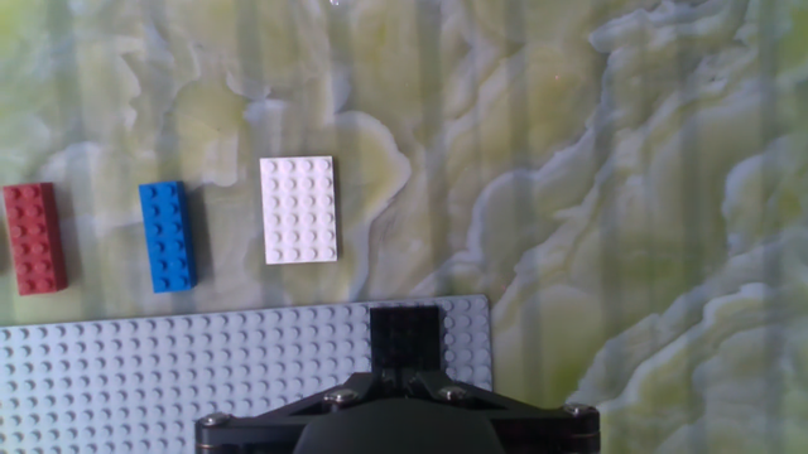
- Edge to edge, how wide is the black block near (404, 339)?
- 3.2 centimeters
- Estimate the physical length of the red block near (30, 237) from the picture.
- 4.7 centimeters
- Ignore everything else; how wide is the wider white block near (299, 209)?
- 3.2 centimeters
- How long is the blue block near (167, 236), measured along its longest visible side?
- 4.8 centimeters
